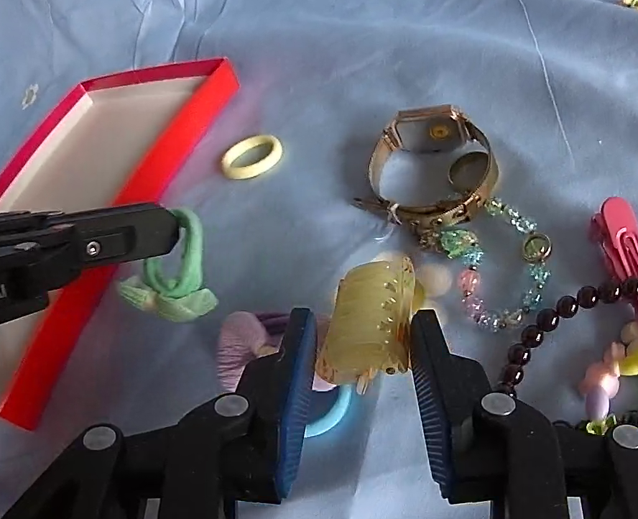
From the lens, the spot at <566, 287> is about fourteen centimetres away.
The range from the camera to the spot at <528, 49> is twenty centimetres.
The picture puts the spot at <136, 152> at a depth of thirty-one centimetres.
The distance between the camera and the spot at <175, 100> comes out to thirty-four centimetres.
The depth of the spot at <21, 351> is twenty-three centimetres.
